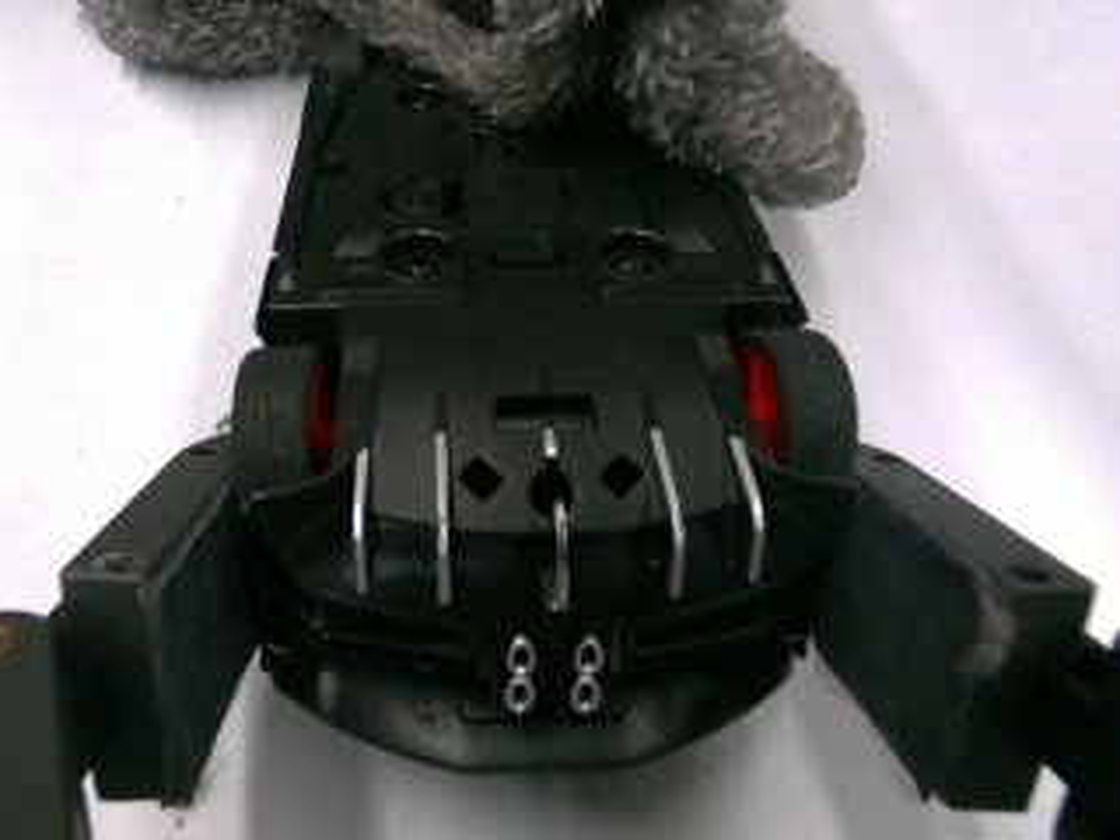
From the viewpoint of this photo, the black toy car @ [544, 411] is 8 centimeters away.
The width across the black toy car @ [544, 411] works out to 6 centimeters.
